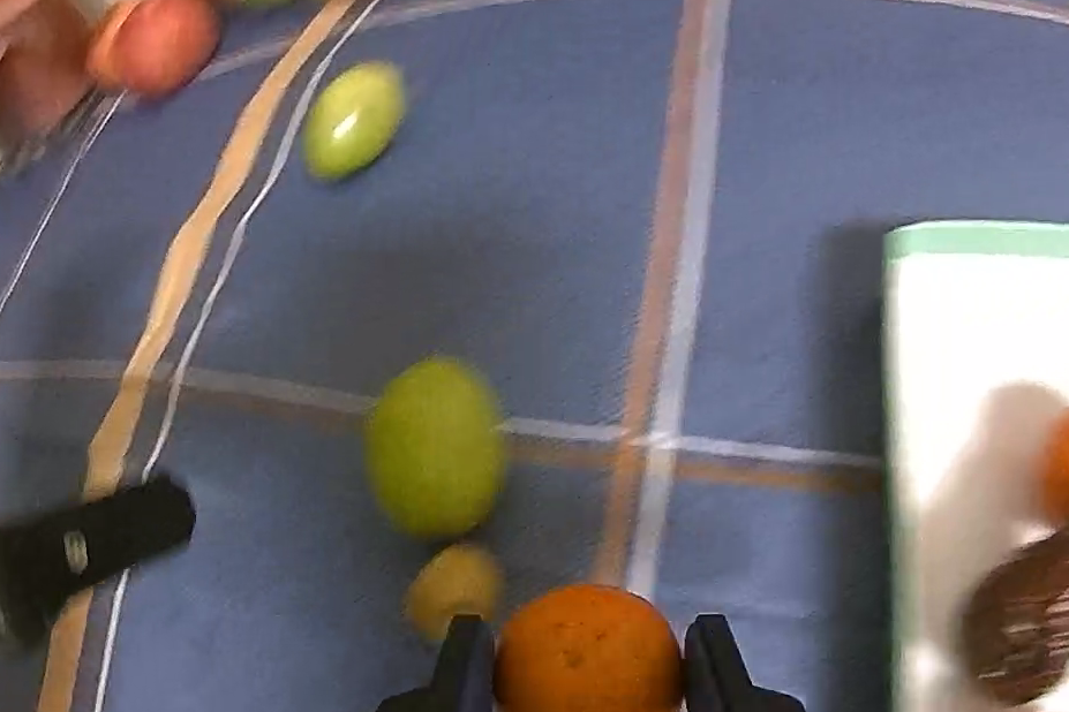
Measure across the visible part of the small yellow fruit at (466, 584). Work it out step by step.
True size ≈ 2.8 cm
Edge pixels: (406, 613), (500, 569)
Size in pixels = √((500 - 406)² + (613 - 569)²) = 104 px
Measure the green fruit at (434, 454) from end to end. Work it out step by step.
True size ≈ 5.0 cm
Edge pixels: (434, 356), (434, 538)
Size in pixels = 538 - 356 = 182 px
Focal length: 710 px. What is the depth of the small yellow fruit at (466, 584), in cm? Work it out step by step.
Depth = focal length × true size / size in pixels = 710 × 2.8 / 104 = 19.1 cm
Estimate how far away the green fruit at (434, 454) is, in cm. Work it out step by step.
Depth = focal length × true size / size in pixels = 710 × 5.0 / 182 = 19.5 cm
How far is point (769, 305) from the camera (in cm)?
20.3
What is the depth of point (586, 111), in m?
0.25
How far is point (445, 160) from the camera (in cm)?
25.9
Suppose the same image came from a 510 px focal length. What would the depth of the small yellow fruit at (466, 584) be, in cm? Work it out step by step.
Depth = focal length × true size / size in pixels = 510 × 2.8 / 104 = 13.7 cm
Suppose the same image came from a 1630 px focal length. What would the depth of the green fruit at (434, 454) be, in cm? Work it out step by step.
Depth = focal length × true size / size in pixels = 1630 × 5.0 / 182 = 44.8 cm
